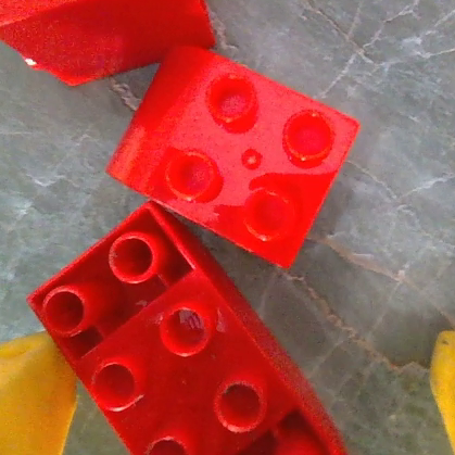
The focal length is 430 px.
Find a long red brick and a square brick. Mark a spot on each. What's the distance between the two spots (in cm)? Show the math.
Long red brick: at (187, 357), depth ~ 7.7 cm
Square brick: at (236, 156), depth ~ 8.0 cm
Gap in the image plane ~ 3.8 cm
Depth gap = 8.0 - 7.7 = 0.3 cm
Total distance = sqrt(gap in the image plane**2 + depth gap**2) = sqrt(3.8**2 + 0.3**2) = 3.8 cm
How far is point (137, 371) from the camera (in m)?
0.075
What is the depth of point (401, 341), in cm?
9.5
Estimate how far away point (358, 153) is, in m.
0.099
